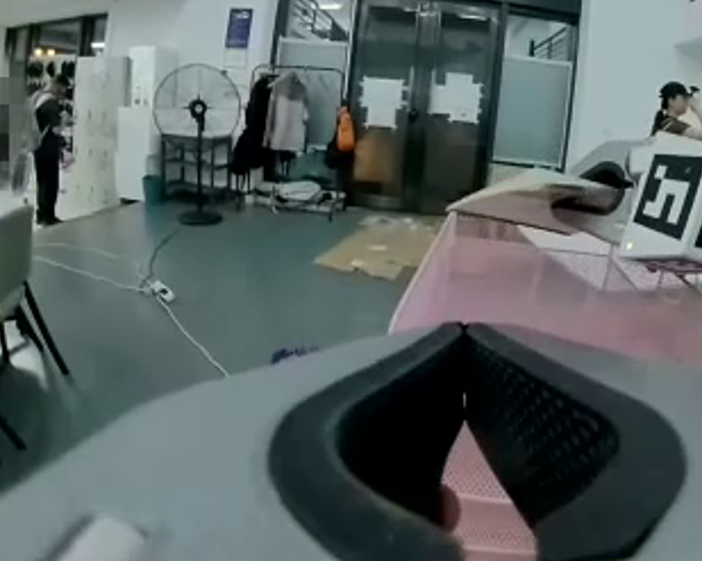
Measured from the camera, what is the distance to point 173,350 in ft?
5.64

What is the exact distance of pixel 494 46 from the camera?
9.115 feet

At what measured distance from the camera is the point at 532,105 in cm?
297.8

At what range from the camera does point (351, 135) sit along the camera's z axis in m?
3.24

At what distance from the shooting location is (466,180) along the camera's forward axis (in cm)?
353.0

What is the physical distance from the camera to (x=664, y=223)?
152 millimetres

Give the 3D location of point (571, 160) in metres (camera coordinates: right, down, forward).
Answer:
(2.338, -1.184, 2.984)

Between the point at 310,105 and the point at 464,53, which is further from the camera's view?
the point at 310,105

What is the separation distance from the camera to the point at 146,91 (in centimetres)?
339.0

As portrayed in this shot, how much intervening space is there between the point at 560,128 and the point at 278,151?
3.31 m

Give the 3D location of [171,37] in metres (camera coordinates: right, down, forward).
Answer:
(-2.307, -2.559, 3.314)

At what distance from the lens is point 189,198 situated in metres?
3.97

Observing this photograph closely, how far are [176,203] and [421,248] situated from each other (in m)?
2.73

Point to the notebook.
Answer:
(519, 196)

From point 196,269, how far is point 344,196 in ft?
6.17

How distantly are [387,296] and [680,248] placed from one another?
2112mm

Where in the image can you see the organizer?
[578,285]
